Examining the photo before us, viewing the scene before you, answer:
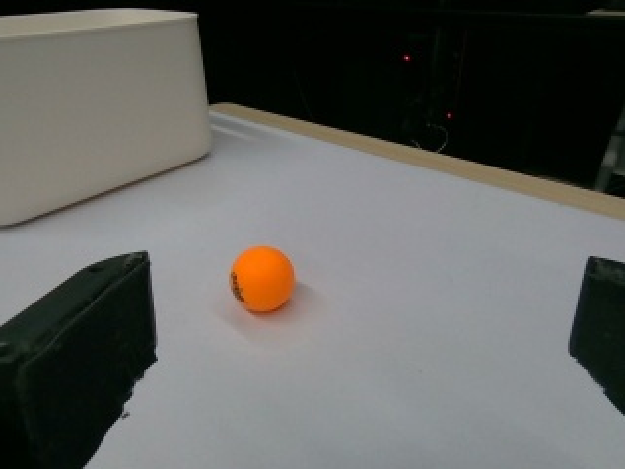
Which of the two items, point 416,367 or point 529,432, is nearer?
point 529,432

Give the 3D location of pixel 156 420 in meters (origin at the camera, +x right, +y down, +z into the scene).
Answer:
(-0.075, 0.089, 0.206)

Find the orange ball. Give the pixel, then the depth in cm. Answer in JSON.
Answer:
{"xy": [261, 280], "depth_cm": 24.8}

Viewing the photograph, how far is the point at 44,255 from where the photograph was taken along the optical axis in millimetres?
334

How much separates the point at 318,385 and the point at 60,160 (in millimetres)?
302

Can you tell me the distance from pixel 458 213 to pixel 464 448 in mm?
214

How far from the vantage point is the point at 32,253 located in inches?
13.32

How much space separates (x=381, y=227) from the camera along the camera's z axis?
348 mm

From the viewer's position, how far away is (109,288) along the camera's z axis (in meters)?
0.063

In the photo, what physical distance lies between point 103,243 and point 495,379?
0.299m

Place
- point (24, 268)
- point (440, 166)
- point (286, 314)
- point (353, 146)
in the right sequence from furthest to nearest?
point (353, 146), point (440, 166), point (24, 268), point (286, 314)

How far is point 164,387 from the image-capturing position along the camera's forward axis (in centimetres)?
22.2

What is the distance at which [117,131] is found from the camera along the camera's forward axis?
39.8cm

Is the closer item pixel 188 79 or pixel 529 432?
pixel 529 432

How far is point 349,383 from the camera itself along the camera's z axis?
219 mm

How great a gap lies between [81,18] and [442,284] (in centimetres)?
49.8

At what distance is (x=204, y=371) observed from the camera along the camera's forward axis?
23.0 centimetres

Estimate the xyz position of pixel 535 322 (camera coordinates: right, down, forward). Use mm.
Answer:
(131, 51, 248)
